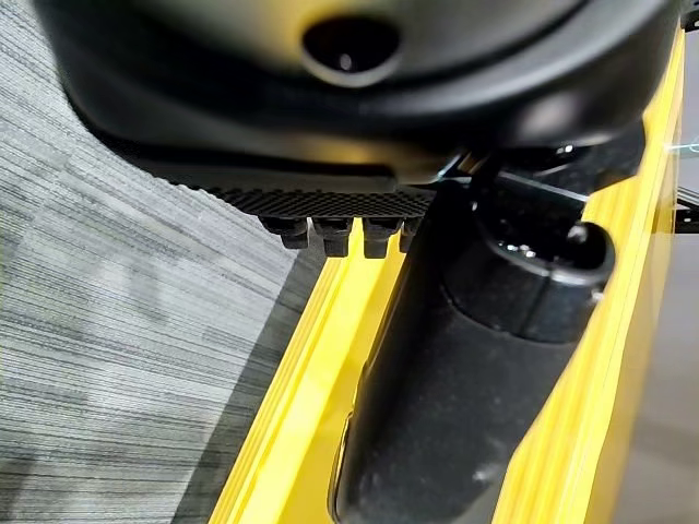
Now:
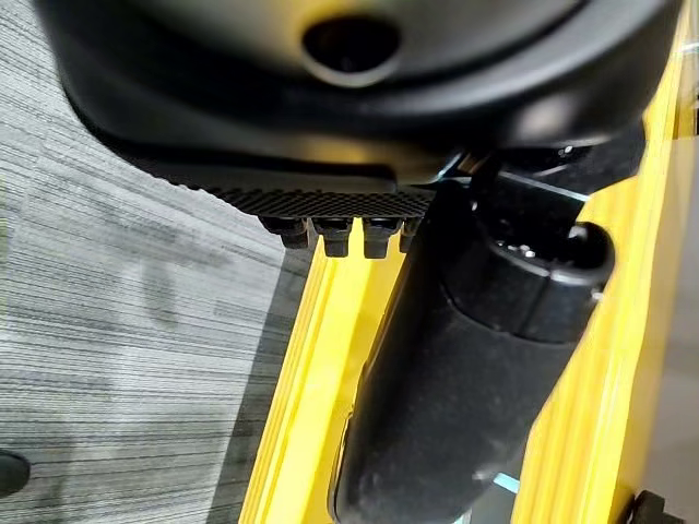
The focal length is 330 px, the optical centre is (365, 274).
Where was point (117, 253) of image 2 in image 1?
[118, 270]
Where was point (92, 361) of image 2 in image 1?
[72, 374]
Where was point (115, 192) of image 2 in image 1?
[128, 213]
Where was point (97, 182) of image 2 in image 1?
[113, 202]
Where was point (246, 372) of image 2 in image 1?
[223, 401]
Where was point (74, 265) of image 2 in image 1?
[74, 277]
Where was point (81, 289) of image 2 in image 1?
[76, 301]
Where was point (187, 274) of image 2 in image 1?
[182, 297]
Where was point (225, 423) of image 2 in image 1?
[193, 451]
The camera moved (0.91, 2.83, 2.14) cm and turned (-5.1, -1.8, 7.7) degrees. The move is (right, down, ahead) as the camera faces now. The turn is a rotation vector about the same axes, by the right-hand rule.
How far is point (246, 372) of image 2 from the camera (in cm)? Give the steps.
Match in image 1: (223, 401)
Lens distortion: small
With the camera's turn undone = (223, 401) rotated by (5.1, 1.8, -7.7) degrees = (255, 383)
Shift in y = 383 − 372 = 11 px
Pixels from centre = 383 − 274 = 109 px
Depth = (focal length × move down − pixels from centre × move ahead) / shift = (330 × 2.83 − 109 × 2.14) / 11 = (933.9 − 233.26) / 11 = 700.64 / 11 = 63.7 cm
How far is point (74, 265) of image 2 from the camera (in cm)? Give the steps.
Match in image 1: (74, 277)
Lens distortion: small
With the camera's turn undone = (74, 277) rotated by (5.1, 1.8, -7.7) degrees = (93, 285)
Shift in y = 285 − 265 = 20 px
Pixels from centre = 285 − 274 = 11 px
Depth = (focal length × move down − pixels from centre × move ahead) / shift = (330 × 2.83 − 11 × 2.14) / 20 = (933.9 − 23.54) / 20 = 910.36 / 20 = 45.5 cm
